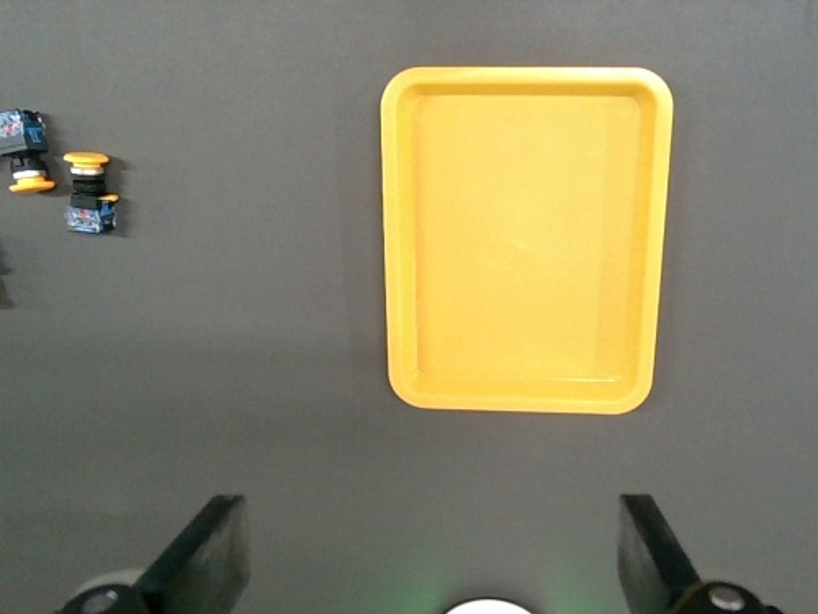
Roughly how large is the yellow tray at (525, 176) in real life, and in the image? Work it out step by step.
Real size ~ 33.2 cm
Edge pixels: (522, 409), (527, 69)
Apparent size = sqrt((527 - 522)**2 + (409 - 69)**2) = 340 px
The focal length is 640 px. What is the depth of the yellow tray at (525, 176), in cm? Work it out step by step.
Depth = focal length * real size / apparent size = 640 * 33.2 / 340 = 62.5 cm
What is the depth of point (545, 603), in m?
0.733
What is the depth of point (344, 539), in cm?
73.3
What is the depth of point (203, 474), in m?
0.728
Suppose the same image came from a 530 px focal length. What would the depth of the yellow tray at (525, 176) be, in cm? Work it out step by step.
Depth = focal length * real size / apparent size = 530 * 33.2 / 340 = 51.8 cm
